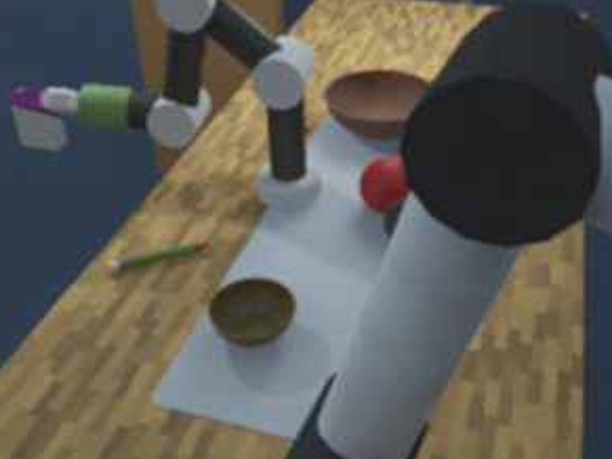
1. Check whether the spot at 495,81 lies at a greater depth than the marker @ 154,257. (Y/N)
N
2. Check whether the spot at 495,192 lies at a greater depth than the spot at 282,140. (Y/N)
N
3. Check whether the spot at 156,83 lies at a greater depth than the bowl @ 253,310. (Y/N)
Y
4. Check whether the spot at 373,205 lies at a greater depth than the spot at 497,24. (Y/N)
Y
